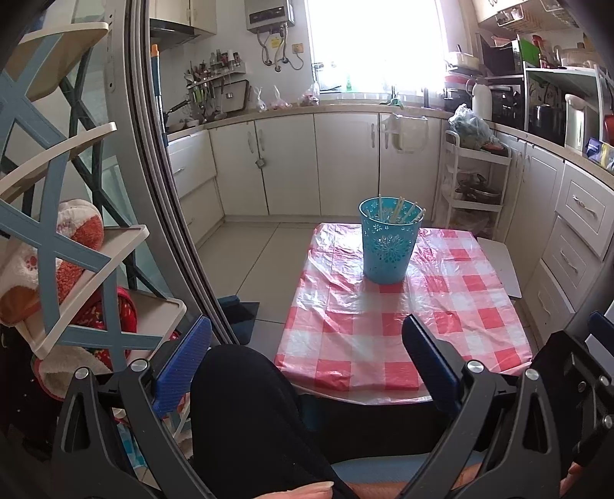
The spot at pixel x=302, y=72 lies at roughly 1454 millimeters from the camera.
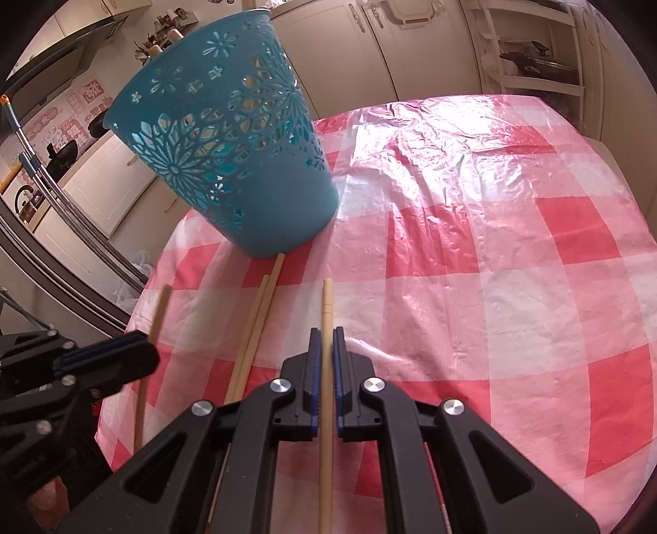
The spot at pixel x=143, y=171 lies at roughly 891 millimeters from the camera.
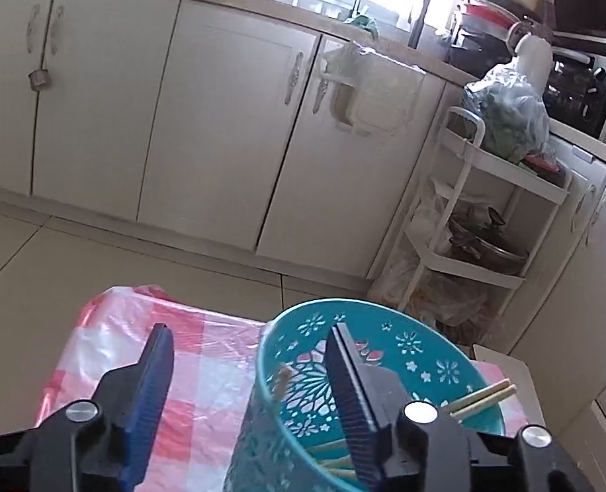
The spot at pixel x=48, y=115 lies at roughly 954 millimeters from the camera.
